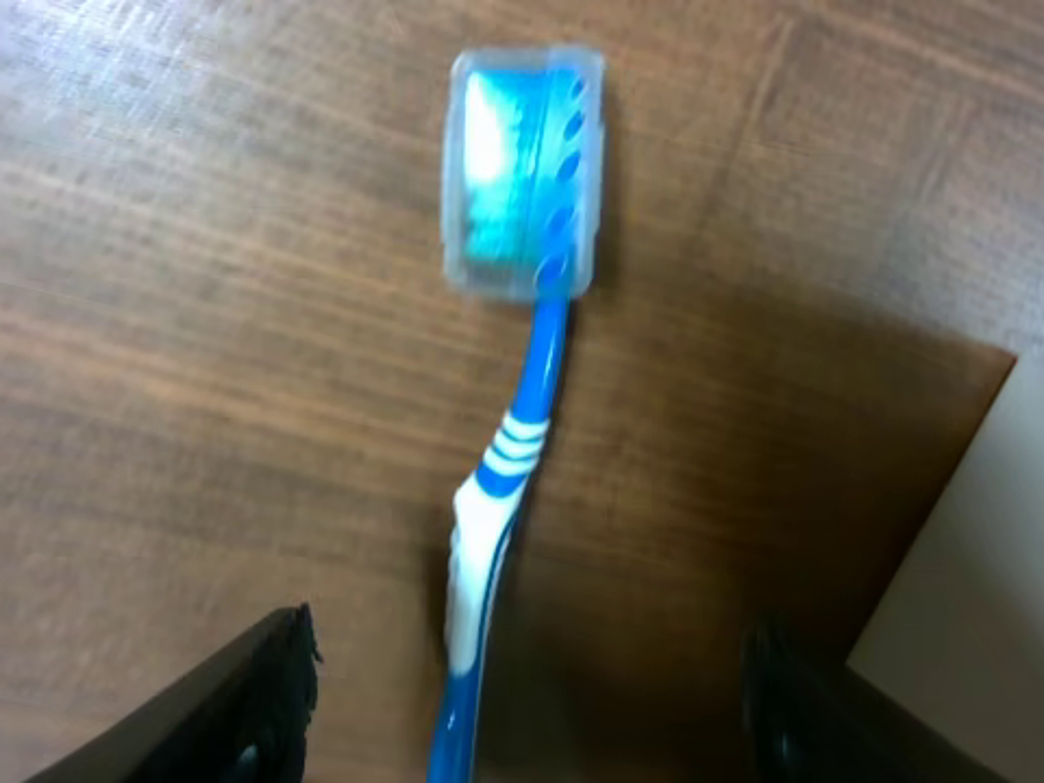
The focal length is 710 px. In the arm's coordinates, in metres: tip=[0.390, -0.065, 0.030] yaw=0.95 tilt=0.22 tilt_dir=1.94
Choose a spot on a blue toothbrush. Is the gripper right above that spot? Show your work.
Blue toothbrush: at (523, 133)
Going straight down, the gripper lands at: (504, 526)
Offset right in the image ≈ 0.003 m
Offset up in the image ≈ 0.067 m
Image right, in the arm's axes = (cos(yaw), sin(yaw)) = (cos(0.95), sin(0.95)) = (0.582, 0.813)
Image up, in the arm's axes = (-sin(yaw), cos(yaw)) = (-0.813, 0.582)
Move = offset right · image right + offset up · image up = 0.003 · (0.582, 0.813) + 0.067 · (-0.813, 0.582) = (-0.053, 0.041) m
New position = tip + move = (0.390, -0.065) + (-0.053, 0.041) = (0.337, -0.024) m
Length of the move = √((-0.053)² + 0.041²) = 0.067 m
Lined up (within 0.02 m)? 0.067 ≥ 0.02, so no
